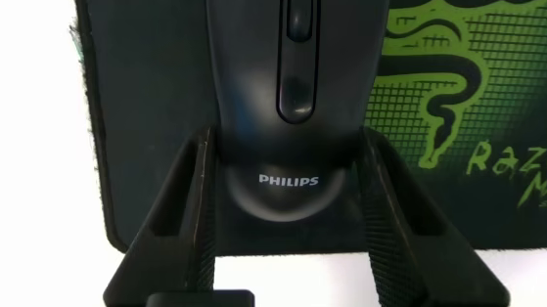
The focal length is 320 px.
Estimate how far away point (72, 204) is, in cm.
14.9
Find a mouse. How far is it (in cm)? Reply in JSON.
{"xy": [297, 22], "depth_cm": 8.8}
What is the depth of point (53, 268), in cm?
16.2
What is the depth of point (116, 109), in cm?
13.4
